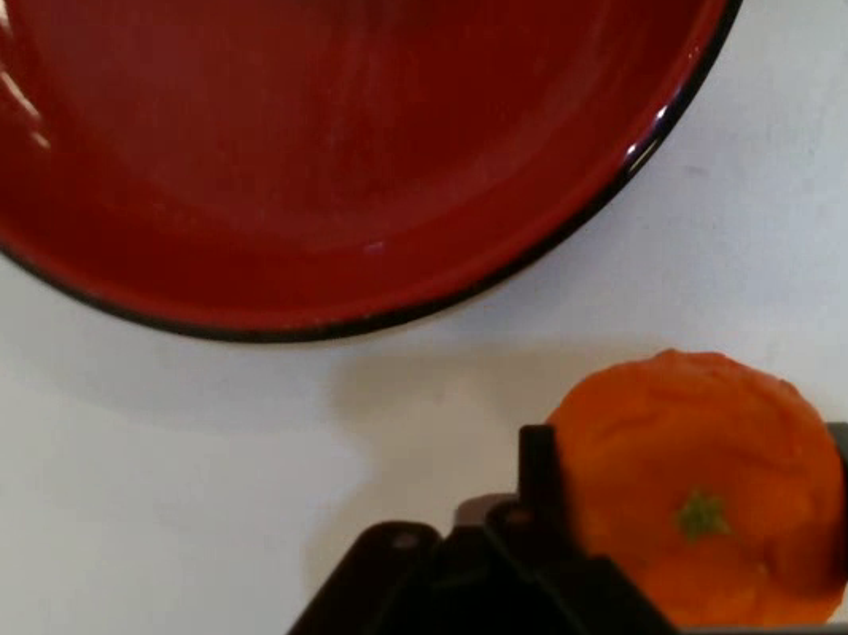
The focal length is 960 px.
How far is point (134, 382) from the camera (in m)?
0.285
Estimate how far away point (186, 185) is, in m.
0.280
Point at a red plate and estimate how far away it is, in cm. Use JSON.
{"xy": [320, 115], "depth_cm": 27.8}
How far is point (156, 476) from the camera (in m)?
0.284
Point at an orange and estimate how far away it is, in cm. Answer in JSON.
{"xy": [700, 505], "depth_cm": 15.0}
